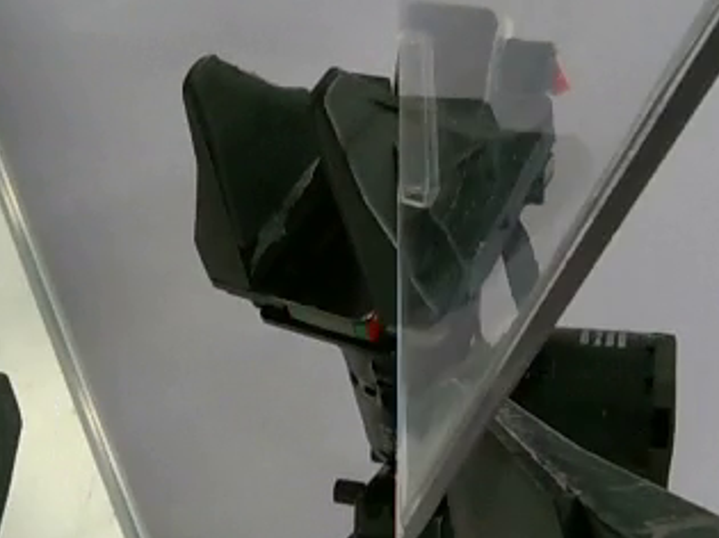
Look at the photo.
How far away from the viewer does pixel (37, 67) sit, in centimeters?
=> Approximately 63.6 centimeters.
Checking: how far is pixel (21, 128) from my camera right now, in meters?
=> Approximately 0.649 meters.
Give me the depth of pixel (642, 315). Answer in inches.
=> Approximately 23.2 inches.
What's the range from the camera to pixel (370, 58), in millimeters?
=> Approximately 588 millimeters.
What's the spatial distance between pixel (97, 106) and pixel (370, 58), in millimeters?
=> Approximately 202 millimeters.
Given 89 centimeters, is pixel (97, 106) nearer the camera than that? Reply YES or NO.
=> YES.
